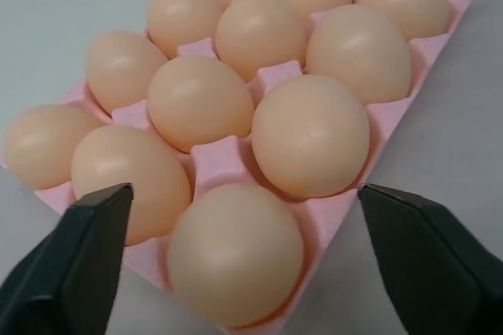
What's the actual width across the corner egg, in meters? A rough figure will do. Return JSON.
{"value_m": 0.04}
Find the depth of the corner egg. Use meters. A rough figure will do. Return JSON.
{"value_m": 0.09}
